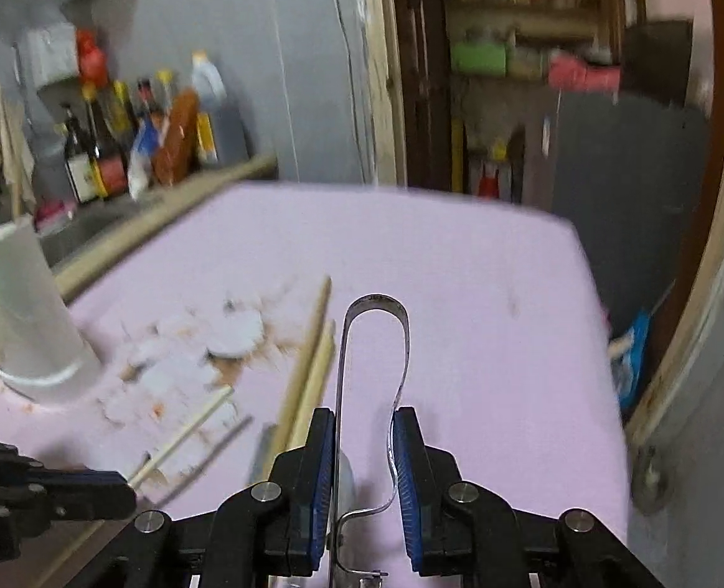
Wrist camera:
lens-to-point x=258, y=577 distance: 0.052 m.
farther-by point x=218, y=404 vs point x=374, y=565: 0.086 m.
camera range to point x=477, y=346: 0.225 m.
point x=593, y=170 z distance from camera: 0.849 m.
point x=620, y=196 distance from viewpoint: 0.855 m.
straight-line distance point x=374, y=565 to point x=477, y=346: 0.142 m.
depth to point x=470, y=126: 1.754 m.
